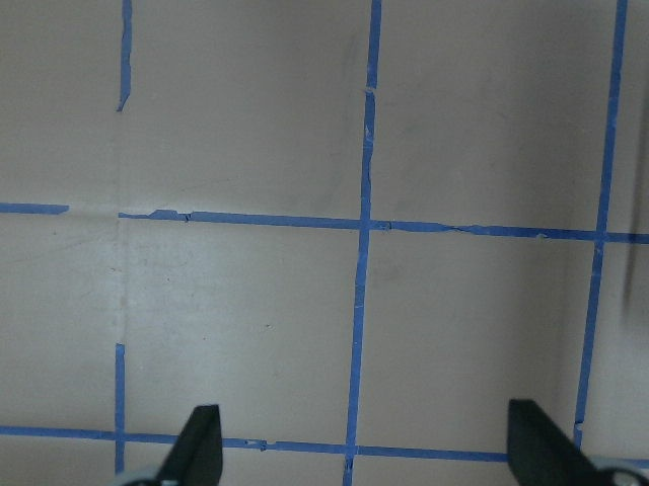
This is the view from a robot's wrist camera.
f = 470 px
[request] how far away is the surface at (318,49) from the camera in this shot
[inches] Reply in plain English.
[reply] The camera is 18.1 inches from the surface at (318,49).
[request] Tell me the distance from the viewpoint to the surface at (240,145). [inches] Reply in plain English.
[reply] 18.5 inches or so.
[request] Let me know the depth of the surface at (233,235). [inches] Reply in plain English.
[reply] It's 18.8 inches away.
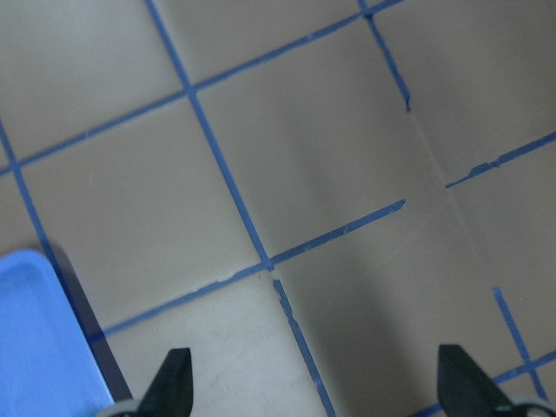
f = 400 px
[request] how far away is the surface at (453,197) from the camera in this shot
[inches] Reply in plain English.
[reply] The camera is 19.4 inches from the surface at (453,197).
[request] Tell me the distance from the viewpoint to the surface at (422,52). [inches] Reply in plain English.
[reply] 19.7 inches or so.
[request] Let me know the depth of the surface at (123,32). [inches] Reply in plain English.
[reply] It's 20.0 inches away.
